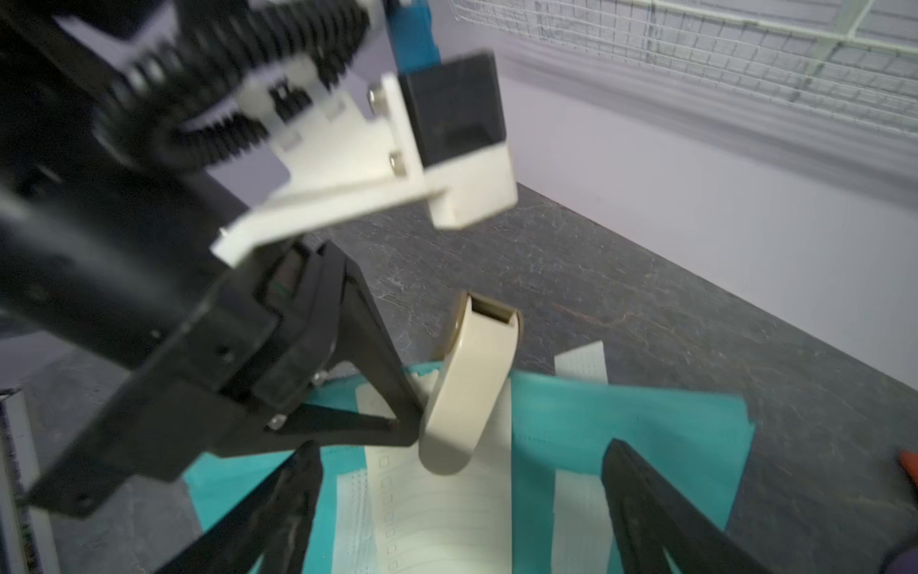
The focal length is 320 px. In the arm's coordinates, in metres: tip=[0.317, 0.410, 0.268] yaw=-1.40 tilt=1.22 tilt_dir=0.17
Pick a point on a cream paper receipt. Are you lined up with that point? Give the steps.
Cream paper receipt: pixel (447, 517)
Going straight down, the gripper lands at: (461, 558)
Error right in the image ≈ -0.006 m
Error up in the image ≈ -0.002 m
Image right, in the arm's axes = (cos(yaw), sin(yaw)) = (cos(-1.40), sin(-1.40)) = (0.170, -0.985)
Image up, in the arm's axes = (-sin(yaw), cos(yaw)) = (0.985, 0.170)
Move = error right * image right + error up * image up = -0.006 * (0.170, -0.985) + (-0.002) * (0.985, 0.170) = (-0.003, 0.006) m
New position = tip + move = (0.317, 0.410) + (-0.003, 0.006) = (0.314, 0.416) m
Length of the move = sqrt((-0.003)^2 + 0.006^2) = 0.007 m
Lined up (within 0.02 m)? 0.007 < 0.02, so yes
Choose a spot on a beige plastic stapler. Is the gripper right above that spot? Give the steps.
Beige plastic stapler: pixel (469, 392)
Going straight down, the gripper lands at: (461, 558)
Error right in the image ≈ 0.003 m
Error up in the image ≈ 0.028 m
Image right, in the arm's axes = (cos(yaw), sin(yaw)) = (cos(-1.40), sin(-1.40)) = (0.170, -0.985)
Image up, in the arm's axes = (-sin(yaw), cos(yaw)) = (0.985, 0.170)
Move = error right * image right + error up * image up = 0.003 * (0.170, -0.985) + 0.028 * (0.985, 0.170) = (0.028, 0.002) m
New position = tip + move = (0.317, 0.410) + (0.028, 0.002) = (0.345, 0.412) m
Length of the move = sqrt(0.028^2 + 0.002^2) = 0.028 m
Lined up (within 0.02 m)? 0.028 >= 0.02, so no
